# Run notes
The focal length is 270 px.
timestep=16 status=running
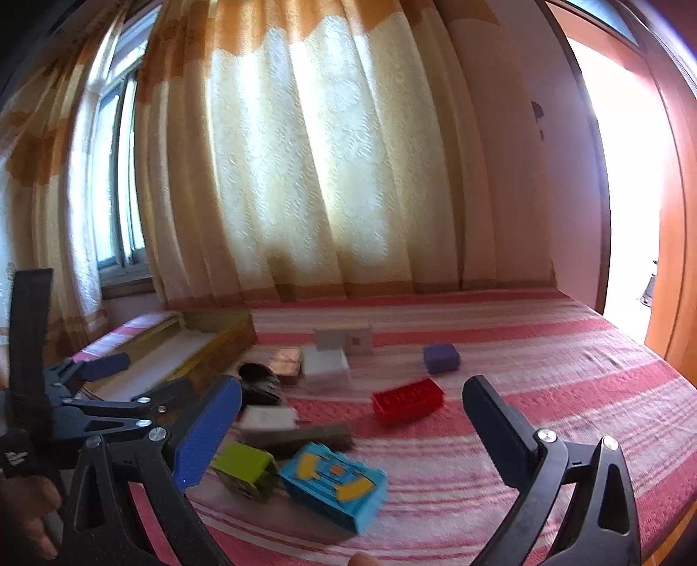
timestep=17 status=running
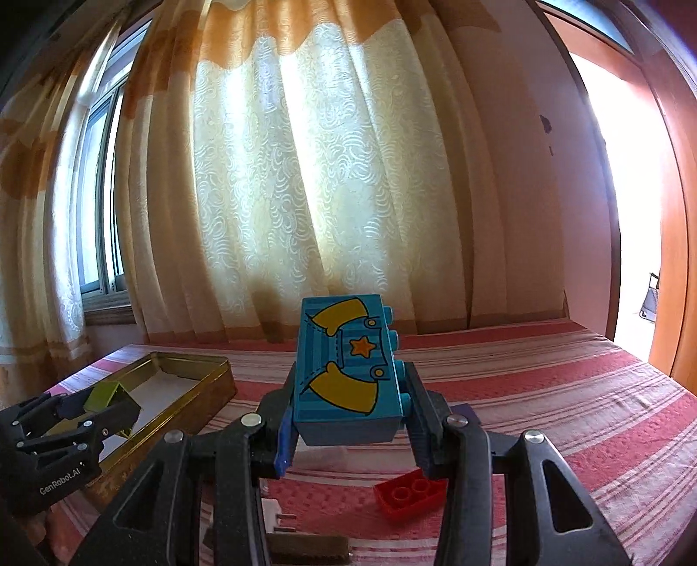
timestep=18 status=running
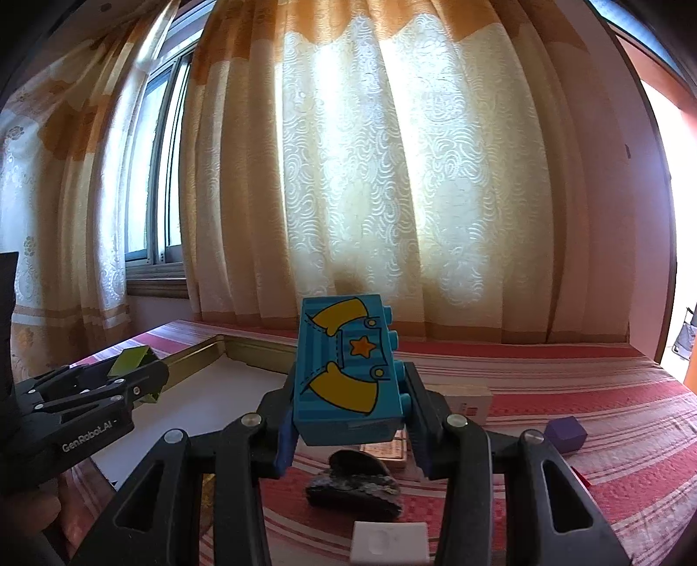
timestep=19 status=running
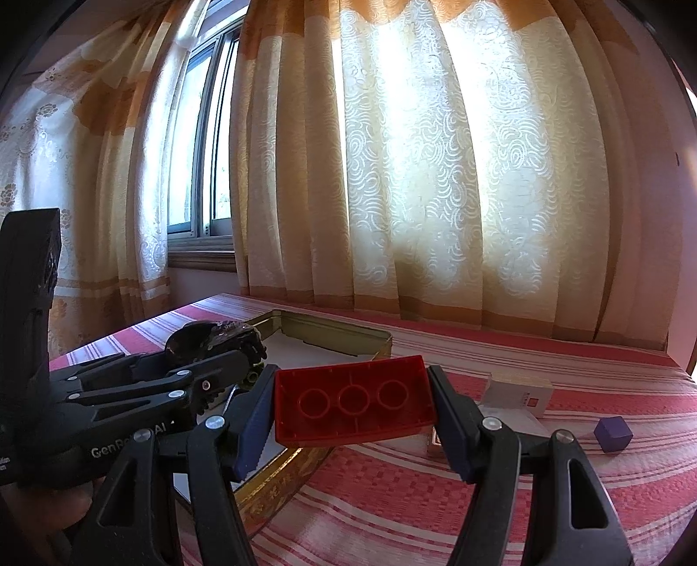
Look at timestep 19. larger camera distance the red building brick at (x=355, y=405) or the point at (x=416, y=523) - the point at (x=416, y=523)
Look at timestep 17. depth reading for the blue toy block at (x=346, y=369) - 3.9 in
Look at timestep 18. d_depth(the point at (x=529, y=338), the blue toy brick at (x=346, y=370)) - 13.5 in
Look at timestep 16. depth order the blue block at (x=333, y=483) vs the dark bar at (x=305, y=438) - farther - the dark bar
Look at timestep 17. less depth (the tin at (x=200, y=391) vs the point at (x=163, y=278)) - the tin at (x=200, y=391)
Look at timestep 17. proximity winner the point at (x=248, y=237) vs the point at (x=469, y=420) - the point at (x=469, y=420)
